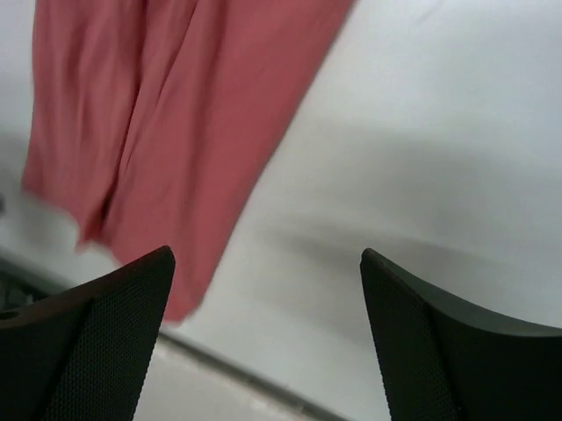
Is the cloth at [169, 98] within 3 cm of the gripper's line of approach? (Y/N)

N

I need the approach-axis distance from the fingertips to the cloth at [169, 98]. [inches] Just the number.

5.1

